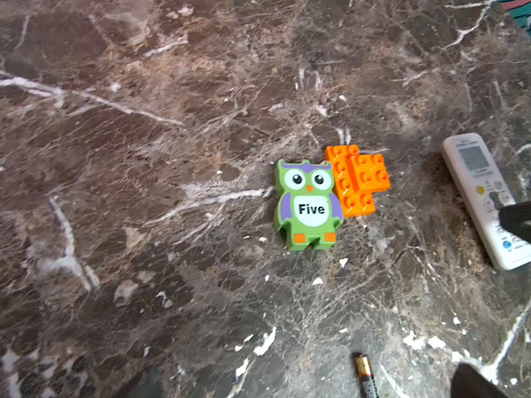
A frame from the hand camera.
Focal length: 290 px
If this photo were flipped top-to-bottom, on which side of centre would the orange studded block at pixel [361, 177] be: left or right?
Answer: right
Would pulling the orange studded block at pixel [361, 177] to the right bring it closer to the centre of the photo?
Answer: no
